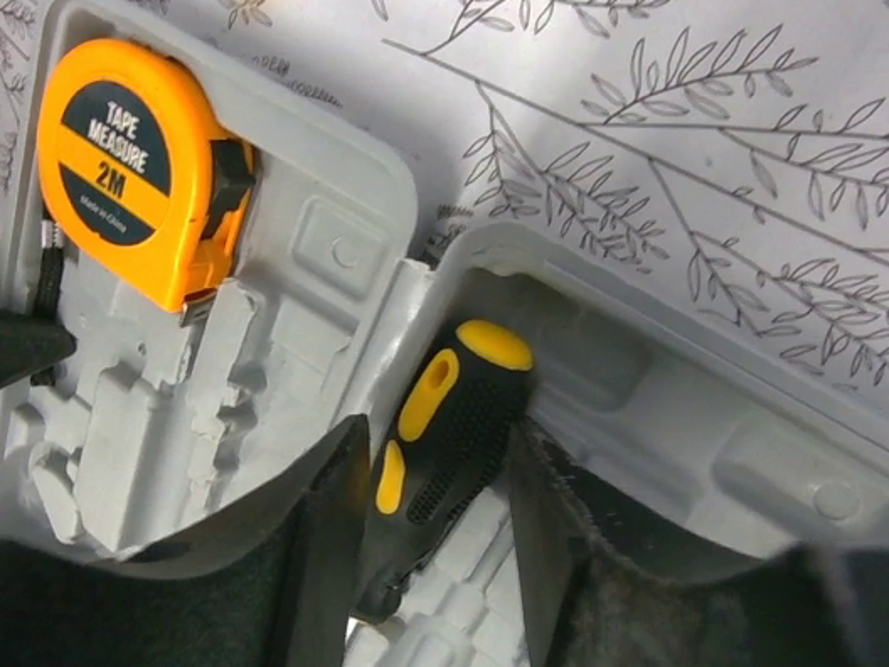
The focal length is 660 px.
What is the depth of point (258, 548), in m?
0.074
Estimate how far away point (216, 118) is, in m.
0.158
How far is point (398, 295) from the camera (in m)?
0.145
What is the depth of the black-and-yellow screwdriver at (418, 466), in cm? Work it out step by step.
Actual size ≈ 2.4 cm
Endpoints: (382, 448), (475, 495)
Size in pixels = √((475 - 382)² + (495 - 448)²) = 104 px
Distance from the camera = focal length × actual size / size in pixels = 660 × 2.4 / 104 = 15.2 cm
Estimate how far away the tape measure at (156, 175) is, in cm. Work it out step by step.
Actual size ≈ 6.0 cm
Endpoints: (44, 95), (237, 233)
Size in pixels = √((237 - 44)² + (233 - 95)²) = 237 px
Distance from the camera = focal length × actual size / size in pixels = 660 × 6.0 / 237 = 16.7 cm
